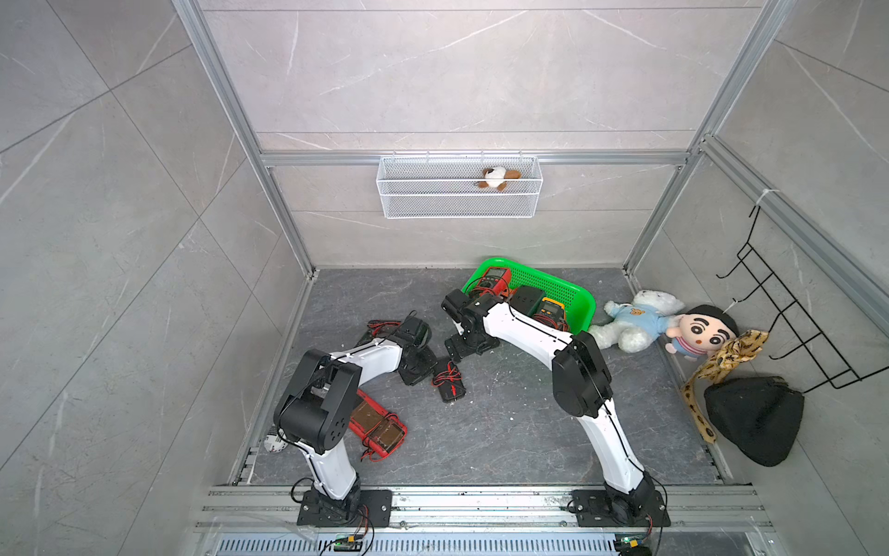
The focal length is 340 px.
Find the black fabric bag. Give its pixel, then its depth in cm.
(763, 415), 67.1 cm
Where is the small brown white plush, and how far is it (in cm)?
(493, 177), 89.0 cm
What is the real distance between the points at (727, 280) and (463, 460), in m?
0.783
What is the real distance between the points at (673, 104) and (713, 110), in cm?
10.0
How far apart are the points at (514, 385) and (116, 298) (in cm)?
86.2
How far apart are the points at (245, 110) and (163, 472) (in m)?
0.835
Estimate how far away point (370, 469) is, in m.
0.806
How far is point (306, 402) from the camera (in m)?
0.499
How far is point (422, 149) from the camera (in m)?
0.928
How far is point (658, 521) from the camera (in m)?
0.725
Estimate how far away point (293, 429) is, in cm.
48.9
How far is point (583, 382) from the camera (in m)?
0.574
